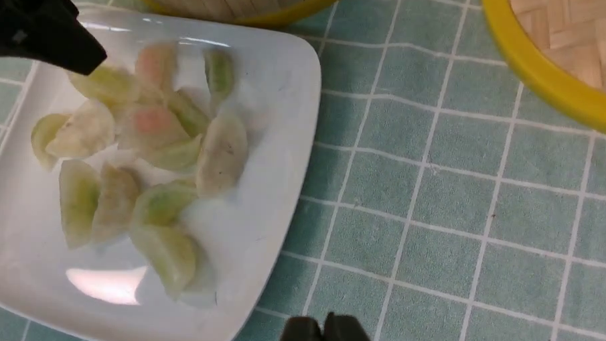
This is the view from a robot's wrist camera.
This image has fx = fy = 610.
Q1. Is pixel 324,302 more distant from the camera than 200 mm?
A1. Yep.

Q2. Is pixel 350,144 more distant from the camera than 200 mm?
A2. Yep.

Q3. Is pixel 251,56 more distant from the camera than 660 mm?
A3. Nope.

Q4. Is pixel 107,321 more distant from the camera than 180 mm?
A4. Yep.

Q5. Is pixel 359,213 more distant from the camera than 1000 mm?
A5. Nope.

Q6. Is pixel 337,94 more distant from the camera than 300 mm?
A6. Yep.

